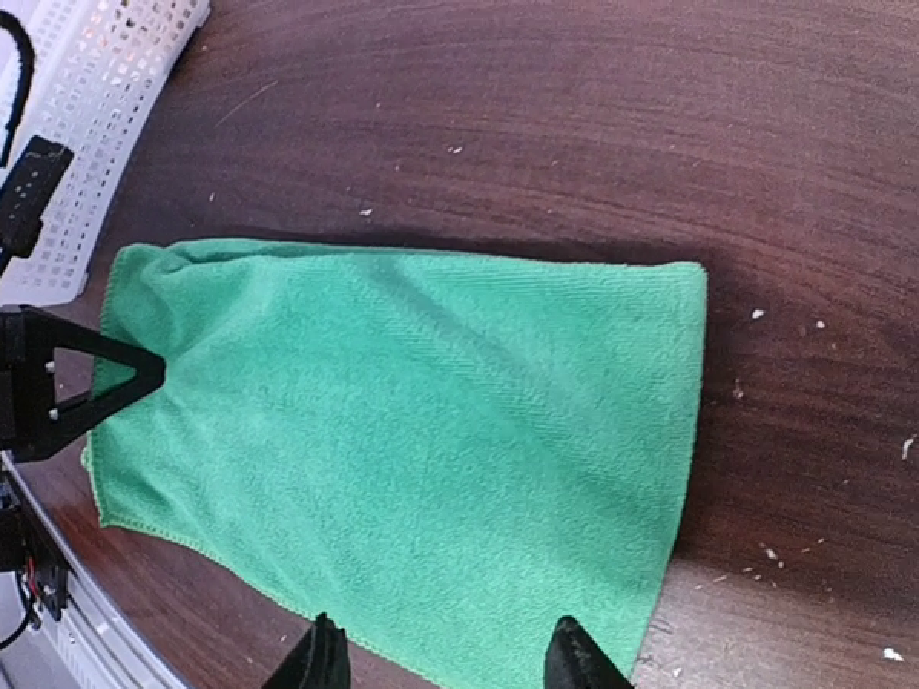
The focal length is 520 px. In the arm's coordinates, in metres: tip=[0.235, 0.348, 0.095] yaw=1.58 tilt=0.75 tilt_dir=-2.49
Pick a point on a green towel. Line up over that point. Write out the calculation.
Green towel: at (430, 445)
Spot straight below the gripper: (558, 564)
Gap right in the picture ≈ -0.046 m
Gap up in the picture ≈ 0.040 m
Picture right, in the arm's axes = (cos(yaw), sin(yaw)) = (cos(1.58), sin(1.58)) = (-0.009, 1.000)
Picture up, in the arm's axes = (-sin(yaw), cos(yaw)) = (-1.000, -0.009)
Move = gap right × picture right + gap up × picture up = -0.046 × (-0.009, 1.000) + 0.040 × (-1.000, -0.009) = (-0.040, -0.046) m
Target = tip + move = (0.235, 0.348) + (-0.040, -0.046) = (0.195, 0.302) m
Length of the move = √((-0.040)² + (-0.046)²) = 0.061 m
Already lined up (within 0.02 m)? 0.061 ≥ 0.02, so no
